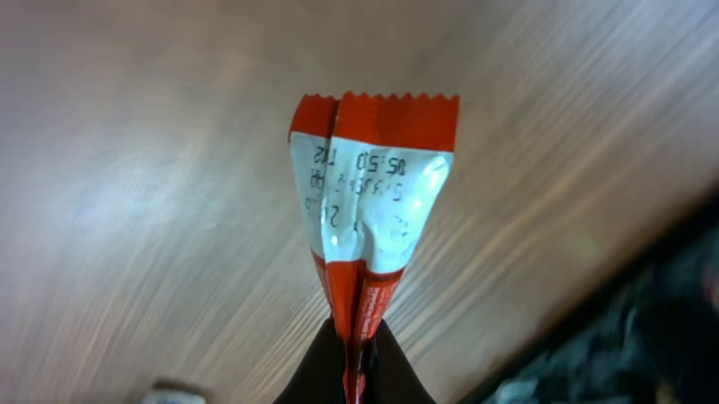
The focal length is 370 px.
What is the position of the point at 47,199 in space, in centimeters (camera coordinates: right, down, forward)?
(-22.1, -0.1, 25.9)

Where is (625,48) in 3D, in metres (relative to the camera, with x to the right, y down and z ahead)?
(0.177, -0.100, 0.237)

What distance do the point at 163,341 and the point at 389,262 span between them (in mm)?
338

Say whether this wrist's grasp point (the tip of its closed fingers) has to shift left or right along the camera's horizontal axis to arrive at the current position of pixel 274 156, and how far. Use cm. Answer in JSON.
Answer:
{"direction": "left", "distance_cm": 5.7}

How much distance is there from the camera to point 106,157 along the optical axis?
9.75 inches

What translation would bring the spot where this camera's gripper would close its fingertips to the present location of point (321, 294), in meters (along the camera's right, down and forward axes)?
(-0.030, 0.047, 0.222)

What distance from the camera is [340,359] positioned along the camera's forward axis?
71mm

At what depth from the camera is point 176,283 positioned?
0.300 meters

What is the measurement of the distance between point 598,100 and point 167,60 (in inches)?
11.28

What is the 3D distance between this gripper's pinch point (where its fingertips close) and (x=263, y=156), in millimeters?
184

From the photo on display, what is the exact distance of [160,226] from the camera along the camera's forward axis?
27.5 cm

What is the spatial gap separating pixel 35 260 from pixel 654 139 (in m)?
0.482

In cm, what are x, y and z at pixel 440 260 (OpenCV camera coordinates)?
(7.2, 5.1, 30.8)

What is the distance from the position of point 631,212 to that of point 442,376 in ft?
0.776

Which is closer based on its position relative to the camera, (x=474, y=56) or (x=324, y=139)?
(x=324, y=139)

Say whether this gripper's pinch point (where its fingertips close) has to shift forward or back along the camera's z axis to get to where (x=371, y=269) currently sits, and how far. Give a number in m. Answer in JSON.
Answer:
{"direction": "back", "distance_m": 0.023}

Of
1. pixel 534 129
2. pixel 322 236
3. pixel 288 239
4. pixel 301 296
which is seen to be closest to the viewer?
pixel 322 236

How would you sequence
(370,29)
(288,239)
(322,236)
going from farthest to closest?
(288,239), (370,29), (322,236)

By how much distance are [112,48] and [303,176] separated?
0.215 m

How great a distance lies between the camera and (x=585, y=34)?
0.757 ft

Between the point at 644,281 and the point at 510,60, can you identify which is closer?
the point at 510,60

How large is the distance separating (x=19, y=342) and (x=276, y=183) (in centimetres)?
28.3

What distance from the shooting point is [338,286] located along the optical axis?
73 mm

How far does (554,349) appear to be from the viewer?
1.114ft

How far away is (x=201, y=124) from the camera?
0.792 ft

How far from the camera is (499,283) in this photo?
1.064 ft
